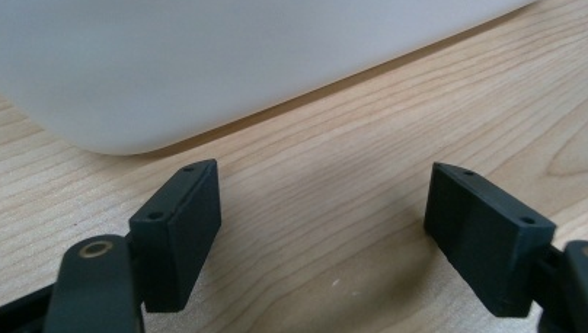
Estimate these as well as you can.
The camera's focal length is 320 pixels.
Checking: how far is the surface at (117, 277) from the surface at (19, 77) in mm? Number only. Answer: 60
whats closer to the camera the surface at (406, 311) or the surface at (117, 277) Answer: surface at (117, 277)
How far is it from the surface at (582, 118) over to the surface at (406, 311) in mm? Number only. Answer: 112
